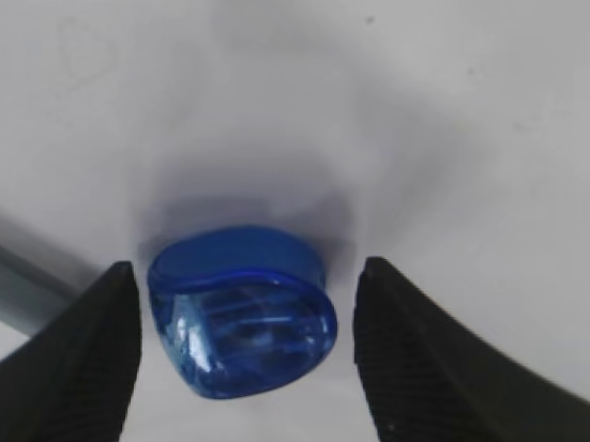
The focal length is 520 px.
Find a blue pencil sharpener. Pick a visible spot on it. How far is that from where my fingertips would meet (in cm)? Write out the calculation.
Where the fingertips would meet: pixel (244, 275), depth ≈ 12.1 cm
Blue pencil sharpener: pixel (239, 307), depth ≈ 10.5 cm
Forward = object depth - fingertip depth = 10.5 - 12.1 = -1.6 cm
Right of the fingertips ≈ -0.1 cm
Down from the fingertips ≈ 0.3 cm
Total distance = √(forward² + right² + down²) = √((-1.6)² + (-0.1)² + 0.3²) = 1.6 cm
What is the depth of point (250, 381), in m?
0.110
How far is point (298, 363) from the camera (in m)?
0.110
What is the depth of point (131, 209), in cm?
12.0
